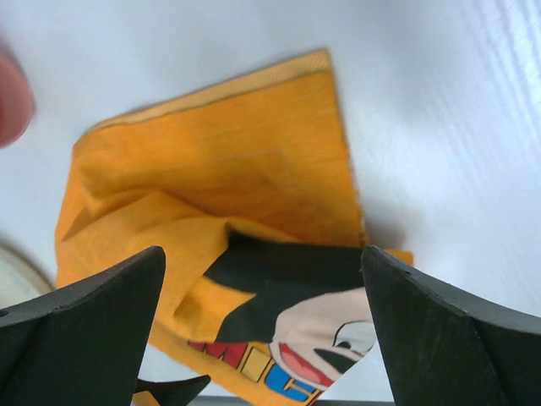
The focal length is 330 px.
How far do I shift left or right to line up with the round pink plastic cup in centimetres? Use a full sentence.
=> The lateral move that lines the hand up with the round pink plastic cup is 24.3 centimeters to the left.
Tell me how much farther the gripper must advance to line up with the round pink plastic cup. Measure in centimetres. Use a full sentence.
=> The round pink plastic cup lies ahead of the gripper tips, along the gripper axis, by 20.6 centimeters.
